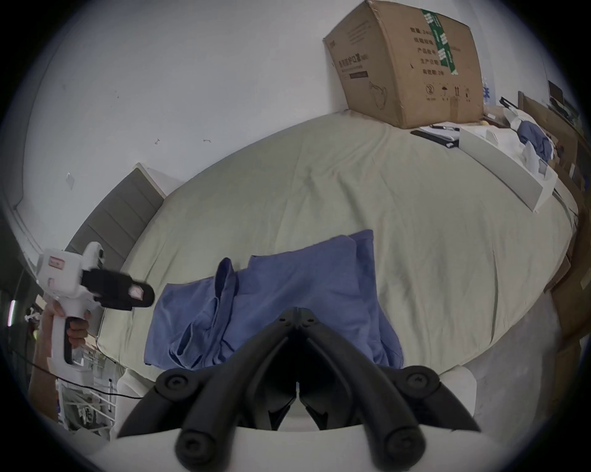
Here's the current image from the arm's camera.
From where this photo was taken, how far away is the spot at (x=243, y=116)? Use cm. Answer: Roughly 88.6 cm from the viewpoint.
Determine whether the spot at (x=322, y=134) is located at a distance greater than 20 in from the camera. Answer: Yes.
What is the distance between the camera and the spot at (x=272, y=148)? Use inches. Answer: Depth: 28.3 in.
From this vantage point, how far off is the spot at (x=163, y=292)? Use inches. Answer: That's 12.9 in.
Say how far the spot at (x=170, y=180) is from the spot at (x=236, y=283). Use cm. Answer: ~132.1 cm
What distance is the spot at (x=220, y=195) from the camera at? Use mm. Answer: About 575 mm.
